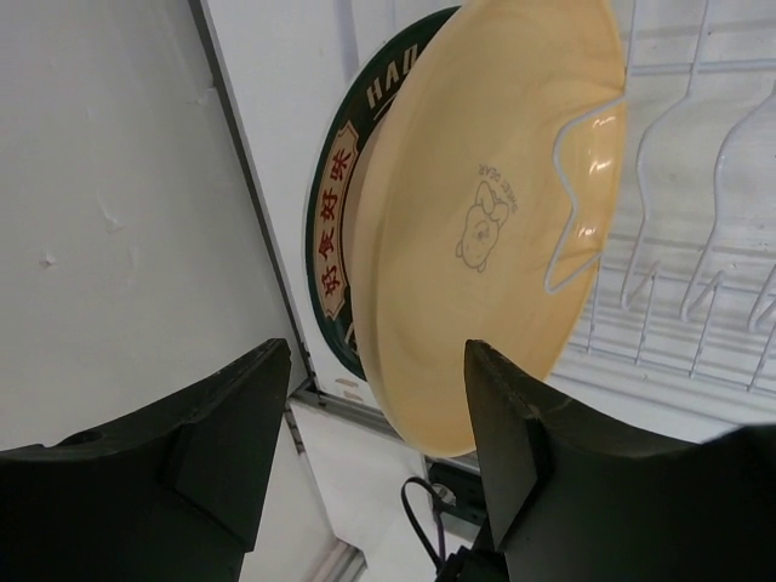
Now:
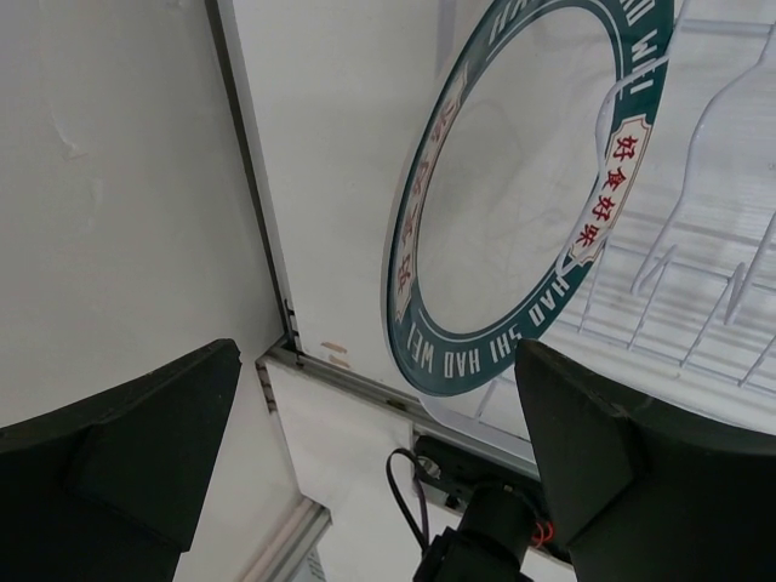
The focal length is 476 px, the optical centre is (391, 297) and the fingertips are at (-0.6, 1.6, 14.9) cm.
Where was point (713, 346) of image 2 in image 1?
[717, 354]
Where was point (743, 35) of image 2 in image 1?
[673, 74]
